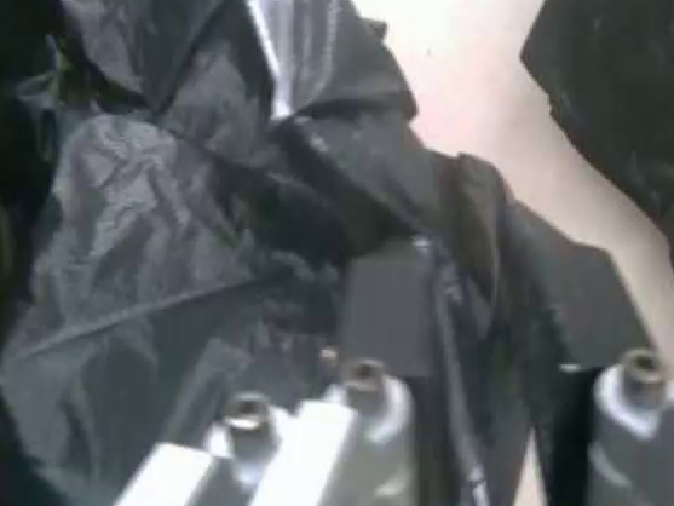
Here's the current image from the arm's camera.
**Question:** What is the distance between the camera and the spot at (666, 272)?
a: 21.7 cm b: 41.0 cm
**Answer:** b

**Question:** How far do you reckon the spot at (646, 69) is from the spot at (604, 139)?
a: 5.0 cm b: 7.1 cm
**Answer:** a

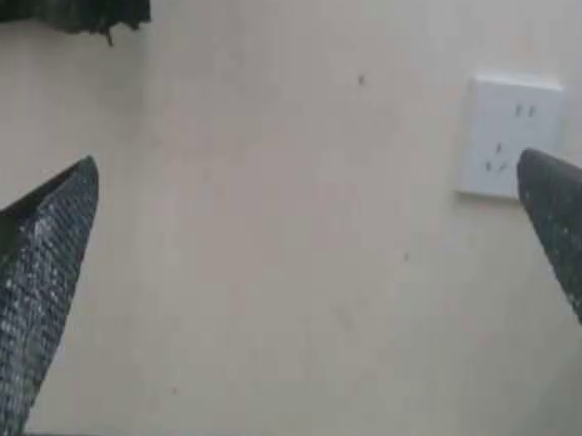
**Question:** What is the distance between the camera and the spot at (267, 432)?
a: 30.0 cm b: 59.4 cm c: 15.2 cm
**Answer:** b

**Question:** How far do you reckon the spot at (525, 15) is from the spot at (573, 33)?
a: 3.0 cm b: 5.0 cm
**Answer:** b

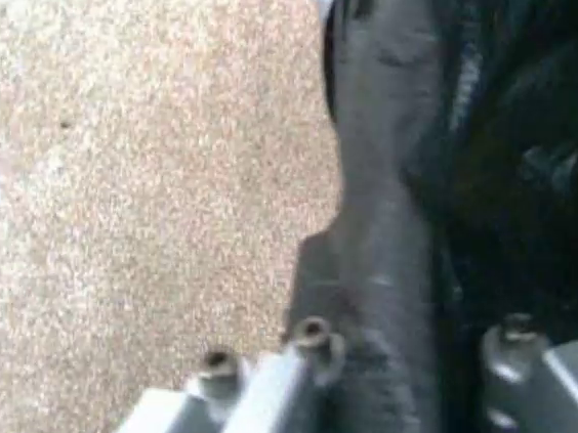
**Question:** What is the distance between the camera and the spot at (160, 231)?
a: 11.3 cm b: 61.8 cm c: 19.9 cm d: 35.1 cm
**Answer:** d

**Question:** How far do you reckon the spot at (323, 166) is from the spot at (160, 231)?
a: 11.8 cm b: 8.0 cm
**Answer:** a

